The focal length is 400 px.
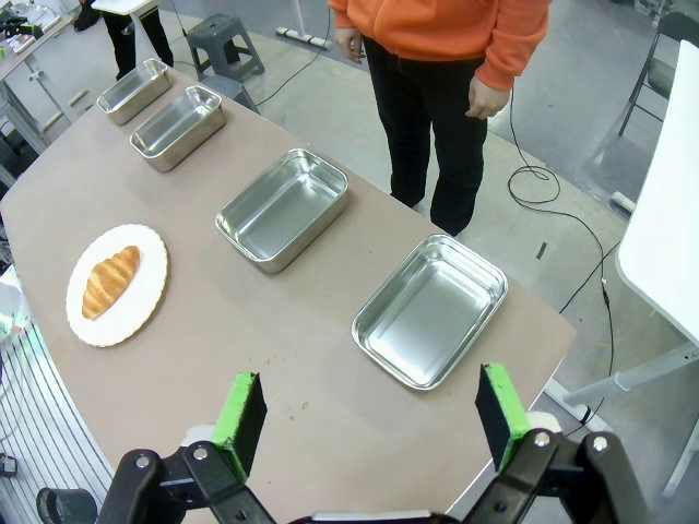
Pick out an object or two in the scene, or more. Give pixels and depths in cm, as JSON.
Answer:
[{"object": "tray", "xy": [431, 311], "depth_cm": 51.7}, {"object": "croissant", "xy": [113, 280], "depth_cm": 55.7}]

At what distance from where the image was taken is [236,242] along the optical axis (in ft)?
1.78

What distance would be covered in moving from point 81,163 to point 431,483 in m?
0.95

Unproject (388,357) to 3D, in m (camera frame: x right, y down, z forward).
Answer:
(0.049, 0.112, 0.497)

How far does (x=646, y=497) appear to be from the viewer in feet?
3.19

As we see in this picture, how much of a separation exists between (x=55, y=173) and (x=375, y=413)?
913 millimetres

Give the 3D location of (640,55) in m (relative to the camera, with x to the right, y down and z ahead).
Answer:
(2.167, -1.605, 2.043)

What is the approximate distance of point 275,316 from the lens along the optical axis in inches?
21.15

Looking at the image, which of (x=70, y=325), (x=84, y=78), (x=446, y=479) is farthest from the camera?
(x=84, y=78)

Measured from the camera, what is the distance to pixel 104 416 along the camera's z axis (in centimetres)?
49.3

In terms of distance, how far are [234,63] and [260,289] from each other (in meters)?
2.35

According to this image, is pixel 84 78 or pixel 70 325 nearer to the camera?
pixel 70 325

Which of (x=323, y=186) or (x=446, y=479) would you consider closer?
(x=446, y=479)

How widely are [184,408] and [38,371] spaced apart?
20.87 inches

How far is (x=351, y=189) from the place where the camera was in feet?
2.02

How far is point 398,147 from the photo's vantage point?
128.1 cm

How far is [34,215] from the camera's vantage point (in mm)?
709

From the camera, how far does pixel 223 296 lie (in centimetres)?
56.0
